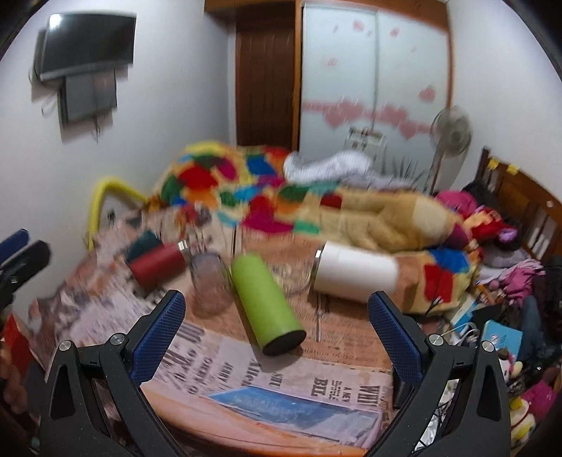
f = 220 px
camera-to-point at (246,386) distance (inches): 9
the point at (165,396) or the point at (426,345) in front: point at (426,345)
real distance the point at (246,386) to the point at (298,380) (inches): 3
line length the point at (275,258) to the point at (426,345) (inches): 20
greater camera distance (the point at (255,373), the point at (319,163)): point at (319,163)
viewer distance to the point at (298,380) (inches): 10
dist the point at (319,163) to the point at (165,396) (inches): 43
